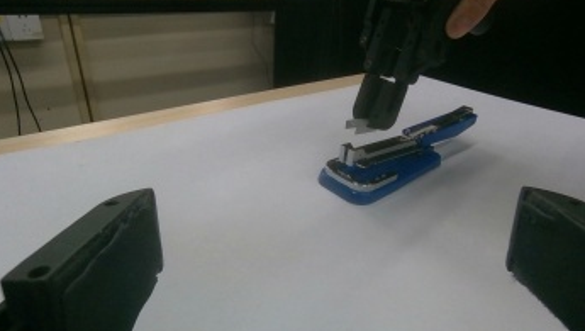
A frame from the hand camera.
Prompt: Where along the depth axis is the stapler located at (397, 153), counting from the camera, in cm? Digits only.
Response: 34.2

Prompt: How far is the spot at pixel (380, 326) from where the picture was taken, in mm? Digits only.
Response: 199

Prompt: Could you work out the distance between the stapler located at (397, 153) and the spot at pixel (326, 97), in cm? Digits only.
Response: 23.6

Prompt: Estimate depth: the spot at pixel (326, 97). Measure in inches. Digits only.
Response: 21.8

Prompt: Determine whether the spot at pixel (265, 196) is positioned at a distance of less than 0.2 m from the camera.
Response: No

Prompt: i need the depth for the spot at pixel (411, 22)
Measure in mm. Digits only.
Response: 279

